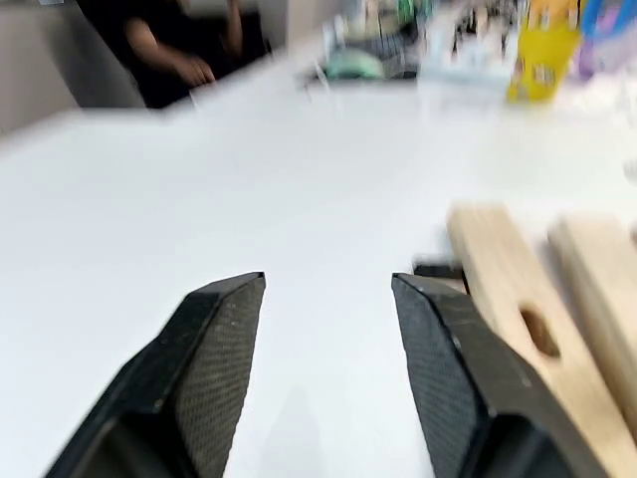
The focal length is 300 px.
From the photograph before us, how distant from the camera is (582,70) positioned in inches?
19.60

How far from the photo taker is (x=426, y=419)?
7.1 centimetres

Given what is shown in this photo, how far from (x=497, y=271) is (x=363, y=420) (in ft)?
0.332

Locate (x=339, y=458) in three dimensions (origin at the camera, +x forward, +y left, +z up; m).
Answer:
(0.115, -0.006, -0.076)

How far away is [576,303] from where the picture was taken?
0.542 feet

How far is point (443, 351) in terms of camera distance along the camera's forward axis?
0.200 ft

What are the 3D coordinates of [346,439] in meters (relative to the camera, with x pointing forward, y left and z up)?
(0.120, -0.009, -0.071)

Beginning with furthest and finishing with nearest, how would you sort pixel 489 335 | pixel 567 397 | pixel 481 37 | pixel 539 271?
pixel 481 37
pixel 539 271
pixel 567 397
pixel 489 335

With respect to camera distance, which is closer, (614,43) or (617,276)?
(617,276)

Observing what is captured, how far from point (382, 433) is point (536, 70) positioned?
0.519 meters

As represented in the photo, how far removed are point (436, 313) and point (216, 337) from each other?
48 mm

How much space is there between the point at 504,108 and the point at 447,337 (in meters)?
0.481

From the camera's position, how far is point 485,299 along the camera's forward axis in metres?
0.149

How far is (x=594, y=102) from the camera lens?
42.7cm

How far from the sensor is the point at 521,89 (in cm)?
43.6

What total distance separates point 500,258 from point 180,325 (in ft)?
0.531

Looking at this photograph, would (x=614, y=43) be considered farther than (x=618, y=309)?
Yes

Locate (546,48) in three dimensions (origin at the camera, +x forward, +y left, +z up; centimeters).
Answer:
(39.5, -29.5, 28.0)

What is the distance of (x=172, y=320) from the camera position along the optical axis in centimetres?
6.5

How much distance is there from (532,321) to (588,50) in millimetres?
605

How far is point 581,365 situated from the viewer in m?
0.123

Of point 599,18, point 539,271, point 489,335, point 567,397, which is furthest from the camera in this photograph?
point 599,18
